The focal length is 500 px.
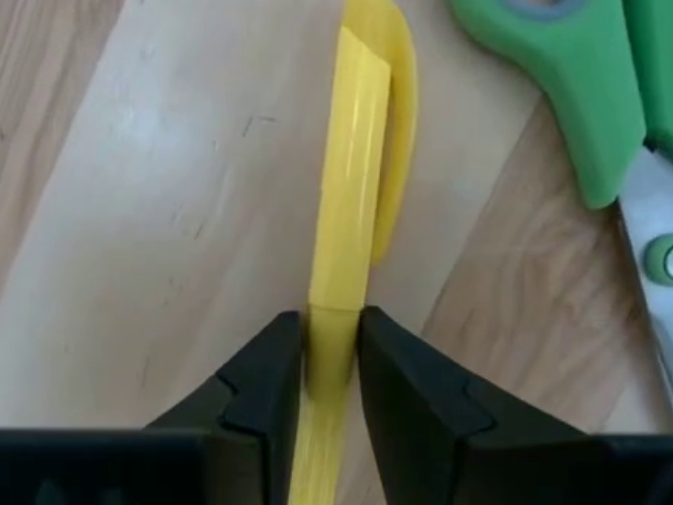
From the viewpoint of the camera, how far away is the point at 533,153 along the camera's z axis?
0.311 feet

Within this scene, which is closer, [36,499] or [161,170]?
[36,499]

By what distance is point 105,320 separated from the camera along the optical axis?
0.316ft

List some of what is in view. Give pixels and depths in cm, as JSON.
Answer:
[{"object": "yellow highlighter", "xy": [351, 199], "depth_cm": 8.7}]

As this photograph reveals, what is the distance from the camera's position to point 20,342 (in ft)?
0.316

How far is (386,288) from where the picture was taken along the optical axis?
96 millimetres

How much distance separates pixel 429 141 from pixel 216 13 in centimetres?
4.4

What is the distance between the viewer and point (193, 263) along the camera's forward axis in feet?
0.311

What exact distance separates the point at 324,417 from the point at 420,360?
0.079 feet

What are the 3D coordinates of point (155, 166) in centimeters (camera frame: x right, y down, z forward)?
(-3.4, -1.6, 9.1)

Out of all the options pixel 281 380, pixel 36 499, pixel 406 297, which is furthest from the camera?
pixel 406 297

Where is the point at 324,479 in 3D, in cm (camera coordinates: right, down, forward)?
(-0.2, 4.4, 9.6)

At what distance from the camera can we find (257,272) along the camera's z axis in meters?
0.095

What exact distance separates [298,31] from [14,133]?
5.7cm

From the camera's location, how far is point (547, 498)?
0.144ft

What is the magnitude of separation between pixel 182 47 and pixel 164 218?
0.104 ft

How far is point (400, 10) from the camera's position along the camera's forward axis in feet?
0.287
